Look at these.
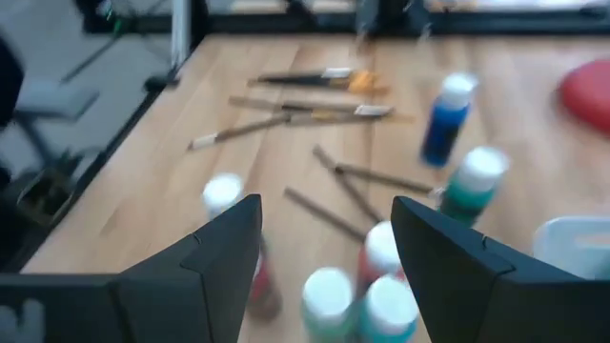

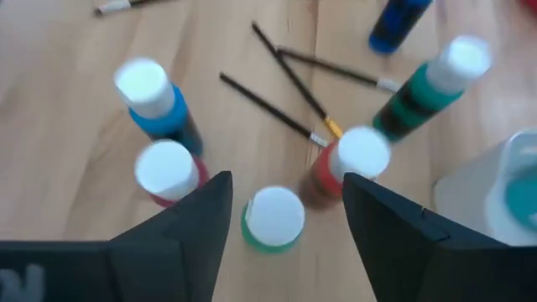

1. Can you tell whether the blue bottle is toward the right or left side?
Left.
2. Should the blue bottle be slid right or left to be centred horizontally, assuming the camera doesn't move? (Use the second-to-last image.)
Left.
